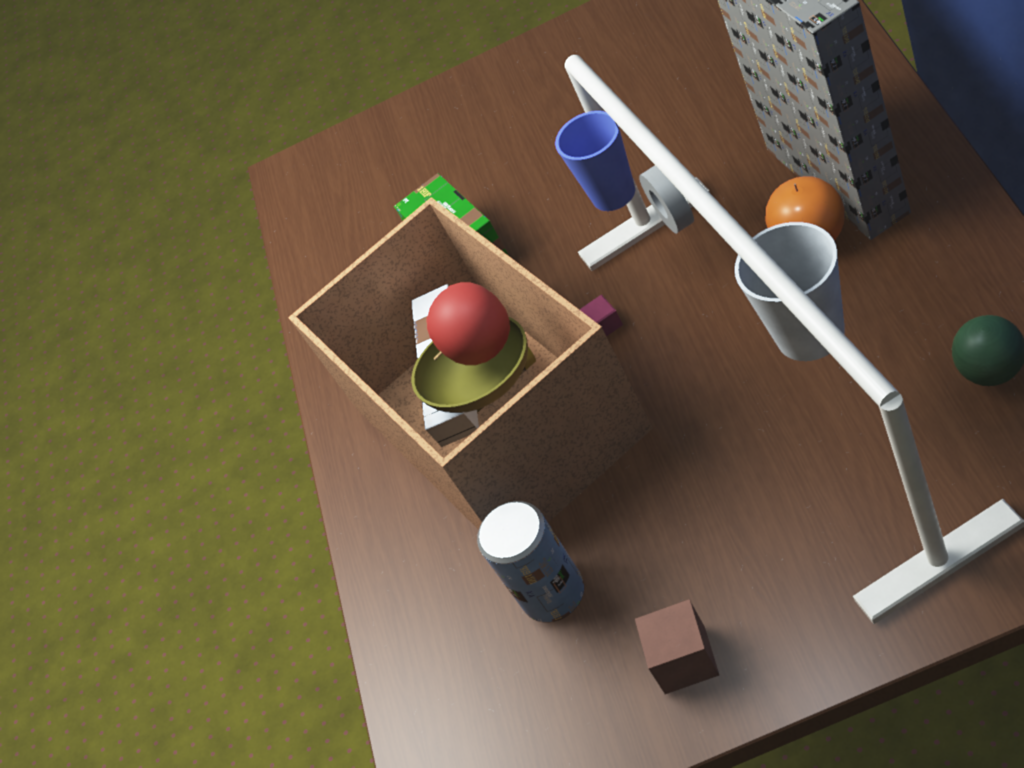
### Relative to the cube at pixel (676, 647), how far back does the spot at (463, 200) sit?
~0.42 meters

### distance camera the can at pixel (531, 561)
~1.40 meters

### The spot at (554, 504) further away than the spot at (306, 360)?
no

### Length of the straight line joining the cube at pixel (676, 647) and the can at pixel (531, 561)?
~0.15 meters

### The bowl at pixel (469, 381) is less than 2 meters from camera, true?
yes

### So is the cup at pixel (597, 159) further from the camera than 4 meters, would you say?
no

